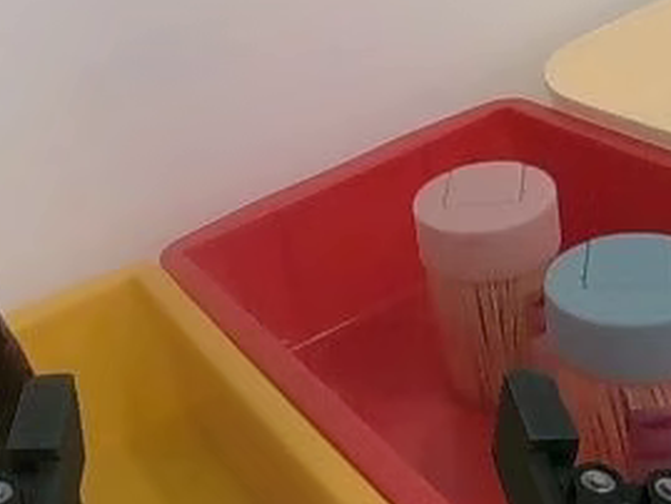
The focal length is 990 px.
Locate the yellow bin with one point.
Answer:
(230, 460)

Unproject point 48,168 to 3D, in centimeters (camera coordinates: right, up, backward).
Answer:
(-12.8, 3.7, -43.5)

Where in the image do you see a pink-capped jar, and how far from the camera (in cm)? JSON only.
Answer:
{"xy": [485, 223], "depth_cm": 33.7}

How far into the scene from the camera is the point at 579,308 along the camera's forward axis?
0.921ft

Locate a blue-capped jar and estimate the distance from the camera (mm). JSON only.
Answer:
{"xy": [637, 310], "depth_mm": 274}

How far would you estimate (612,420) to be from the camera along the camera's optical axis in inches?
11.32

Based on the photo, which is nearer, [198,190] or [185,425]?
[185,425]

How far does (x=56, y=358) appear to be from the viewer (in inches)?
14.92

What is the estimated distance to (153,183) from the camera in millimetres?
461

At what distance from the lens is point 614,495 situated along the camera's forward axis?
150 millimetres

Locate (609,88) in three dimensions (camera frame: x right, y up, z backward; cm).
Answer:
(13.0, 7.7, -48.2)

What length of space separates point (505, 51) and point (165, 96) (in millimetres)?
190

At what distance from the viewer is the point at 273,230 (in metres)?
0.41

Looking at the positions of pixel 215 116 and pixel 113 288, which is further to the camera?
pixel 215 116

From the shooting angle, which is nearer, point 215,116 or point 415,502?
point 415,502

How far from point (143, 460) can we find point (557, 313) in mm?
187

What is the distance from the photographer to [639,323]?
0.886 feet

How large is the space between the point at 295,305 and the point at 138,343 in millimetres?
73

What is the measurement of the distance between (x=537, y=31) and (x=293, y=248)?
8.30 inches

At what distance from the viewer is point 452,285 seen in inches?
13.74
